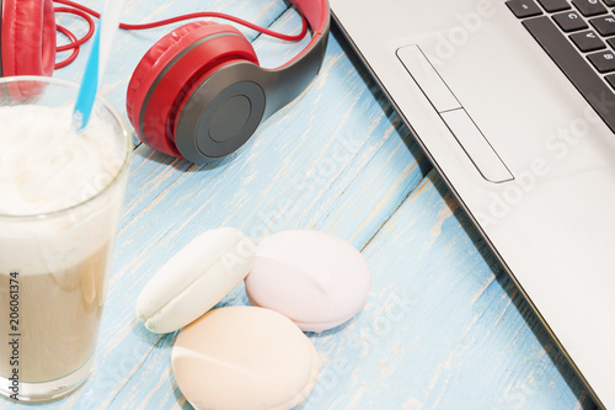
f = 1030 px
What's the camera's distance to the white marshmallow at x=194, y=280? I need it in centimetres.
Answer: 45 cm
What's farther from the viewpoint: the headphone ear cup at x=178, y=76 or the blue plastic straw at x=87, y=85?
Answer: The headphone ear cup
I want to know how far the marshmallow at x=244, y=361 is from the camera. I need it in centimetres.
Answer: 45 cm
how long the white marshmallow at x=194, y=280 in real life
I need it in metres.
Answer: 0.06 m
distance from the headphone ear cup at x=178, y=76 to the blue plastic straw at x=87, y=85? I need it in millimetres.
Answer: 116 mm
